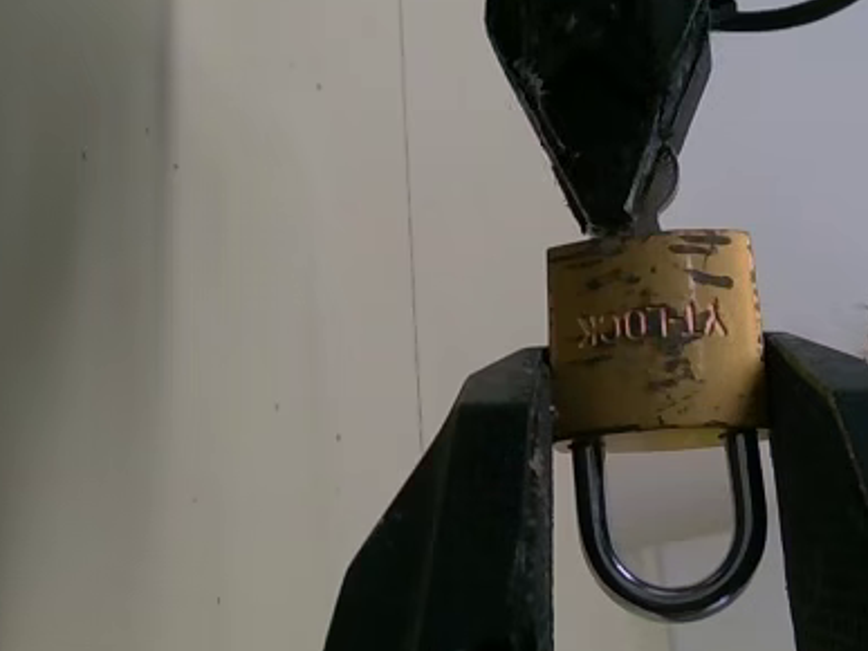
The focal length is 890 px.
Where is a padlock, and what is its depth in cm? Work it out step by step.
Location: (658, 310)
Opposite edges: (651, 234), (666, 618)
Size in the image = √((666 - 651)² + (618 - 234)²) = 384 px
Real size ≈ 4.6 cm
Depth = focal length × real size / size in the image = 890 × 4.6 / 384 = 10.7 cm
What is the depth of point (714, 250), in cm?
10.1
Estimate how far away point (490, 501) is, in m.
0.070
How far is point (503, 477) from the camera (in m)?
0.073
